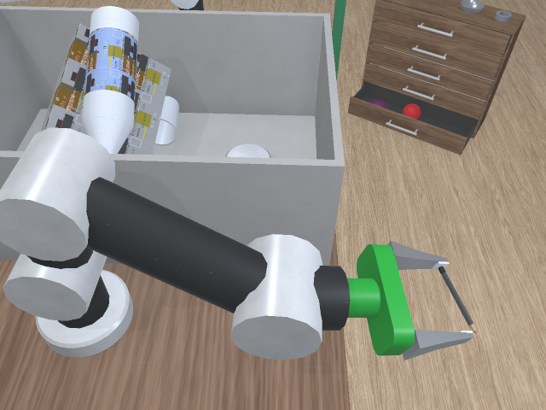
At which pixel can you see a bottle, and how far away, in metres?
[111, 77], 0.747 metres

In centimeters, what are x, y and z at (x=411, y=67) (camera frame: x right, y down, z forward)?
(61.9, -61.2, 221.6)

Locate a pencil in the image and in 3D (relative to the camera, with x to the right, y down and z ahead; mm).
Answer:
(456, 298), at (226, 115, 611)

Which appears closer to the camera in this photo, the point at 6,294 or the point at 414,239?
the point at 6,294

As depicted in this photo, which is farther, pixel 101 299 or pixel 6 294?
pixel 101 299

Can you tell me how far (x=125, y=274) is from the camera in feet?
2.511

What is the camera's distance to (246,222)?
69.6 cm

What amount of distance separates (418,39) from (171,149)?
1553mm

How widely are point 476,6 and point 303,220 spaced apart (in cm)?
178.1

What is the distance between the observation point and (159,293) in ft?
2.438

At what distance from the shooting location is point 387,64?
90.08 inches

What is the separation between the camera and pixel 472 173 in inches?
84.13

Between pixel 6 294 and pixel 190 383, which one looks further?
pixel 190 383

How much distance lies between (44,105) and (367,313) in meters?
0.822

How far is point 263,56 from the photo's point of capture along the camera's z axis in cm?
93.9

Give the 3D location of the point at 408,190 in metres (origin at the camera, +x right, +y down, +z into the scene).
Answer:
(0.564, -0.062, 2.067)

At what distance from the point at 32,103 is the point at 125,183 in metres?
0.503

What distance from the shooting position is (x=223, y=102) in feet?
3.342

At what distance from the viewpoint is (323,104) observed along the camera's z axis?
817 mm
